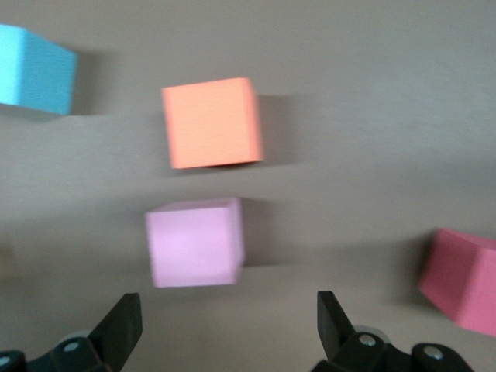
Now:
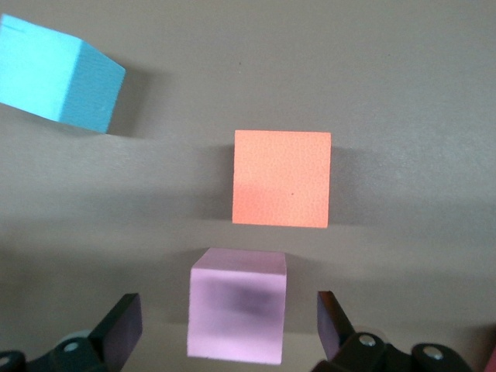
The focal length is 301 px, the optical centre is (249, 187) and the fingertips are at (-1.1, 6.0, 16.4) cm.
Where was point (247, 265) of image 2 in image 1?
[199, 206]
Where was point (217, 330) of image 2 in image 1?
[178, 262]
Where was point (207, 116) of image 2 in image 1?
[153, 86]
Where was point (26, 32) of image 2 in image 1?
out of view
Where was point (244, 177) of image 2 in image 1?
[178, 127]
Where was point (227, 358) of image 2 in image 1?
[190, 285]
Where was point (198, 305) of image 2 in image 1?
[158, 243]
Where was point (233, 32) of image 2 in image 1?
[165, 6]
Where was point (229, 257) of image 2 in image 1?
[187, 204]
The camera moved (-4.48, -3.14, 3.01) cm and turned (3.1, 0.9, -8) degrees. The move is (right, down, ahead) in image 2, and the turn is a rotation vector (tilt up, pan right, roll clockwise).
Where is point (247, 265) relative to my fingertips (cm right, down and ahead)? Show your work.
Same point in image 1: (199, 206)
Lens distortion: small
Corrected for the turn = (199, 206) rotated by (-3.1, -0.9, 8) degrees = (191, 215)
Shift in x = 191 − 247 = -56 px
Pixels from centre = 191 − 249 = -58 px
Depth = (focal length × move right − pixels from centre × move ahead) ÷ shift = (301 × (-4.48) − (-58) × 3.01) ÷ (-56) = (-1348.48 − (-174.58)) ÷ (-56) = -1173.9 ÷ (-56) = 21.0 cm
Right of the camera = (x − centre x) × depth ÷ focal length = (247 − 249) × 21.0 ÷ 301 = -0.1 cm
Down from the camera = (y − centre y) × depth ÷ focal length = (265 − 187) × 21.0 ÷ 301 = 5.4 cm
Offset = (right, down, depth) − fingertips = (-0.1, 5.4, 21.0) − (-1.1, 6.0, 16.4) = (1.0, -0.6, 4.6) cm
Would the fingertips close on that exact spot? no
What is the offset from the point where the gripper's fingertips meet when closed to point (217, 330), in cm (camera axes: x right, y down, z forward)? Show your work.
Same point in image 1: (178, 262)
Lens distortion: small
Corrected for the turn = (178, 262) rotated by (-3.1, -0.9, 8) degrees = (161, 269)
Shift in y = 269 − 330 = -61 px
Pixels from centre = 269 − 187 = 82 px
Depth = (focal length × move down − pixels from centre × move ahead) ÷ shift = (301 × (-3.14) − 82 × 3.01) ÷ (-61) = (-945.14 − 246.82) ÷ (-61) = -1191.96 ÷ (-61) = 19.5 cm
Right of the camera = (x − centre x) × depth ÷ focal length = (217 − 249) × 19.5 ÷ 301 = -2.1 cm
Down from the camera = (y − centre y) × depth ÷ focal length = (330 − 187) × 19.5 ÷ 301 = 9.3 cm
Offset = (right, down, depth) − fingertips = (-2.1, 9.3, 19.5) − (-1.1, 6.0, 16.4) = (-1.0, 3.3, 3.1) cm
Would the fingertips close on that exact spot? no
